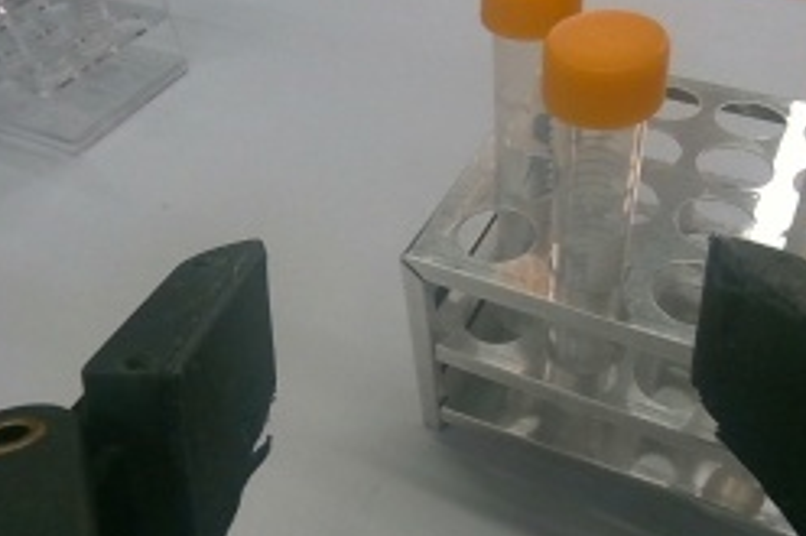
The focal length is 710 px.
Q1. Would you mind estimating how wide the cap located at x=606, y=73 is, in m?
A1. About 0.020 m

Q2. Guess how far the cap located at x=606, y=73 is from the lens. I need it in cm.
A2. About 11.2 cm

